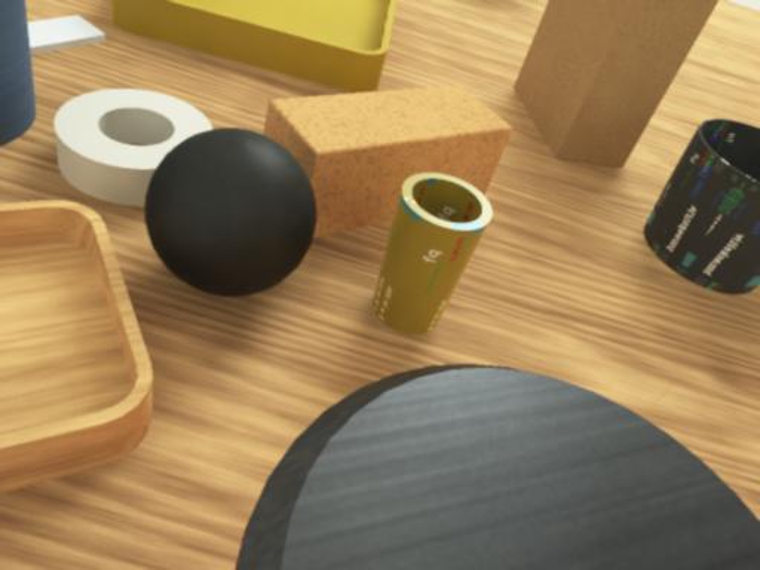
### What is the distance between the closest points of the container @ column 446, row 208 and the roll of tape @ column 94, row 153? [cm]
9.4

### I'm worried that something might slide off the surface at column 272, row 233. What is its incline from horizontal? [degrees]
65

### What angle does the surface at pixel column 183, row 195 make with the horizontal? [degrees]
52

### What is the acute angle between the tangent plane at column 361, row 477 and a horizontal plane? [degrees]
0

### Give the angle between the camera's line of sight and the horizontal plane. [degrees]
41

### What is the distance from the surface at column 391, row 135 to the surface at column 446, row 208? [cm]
5.0

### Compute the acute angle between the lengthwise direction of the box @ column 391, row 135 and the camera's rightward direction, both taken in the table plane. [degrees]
34

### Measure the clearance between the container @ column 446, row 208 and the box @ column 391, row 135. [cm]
3.5

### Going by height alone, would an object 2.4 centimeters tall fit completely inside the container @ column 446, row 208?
yes

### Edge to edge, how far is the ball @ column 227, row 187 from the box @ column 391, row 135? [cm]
0.9

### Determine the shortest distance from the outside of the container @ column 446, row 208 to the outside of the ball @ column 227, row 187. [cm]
2.8

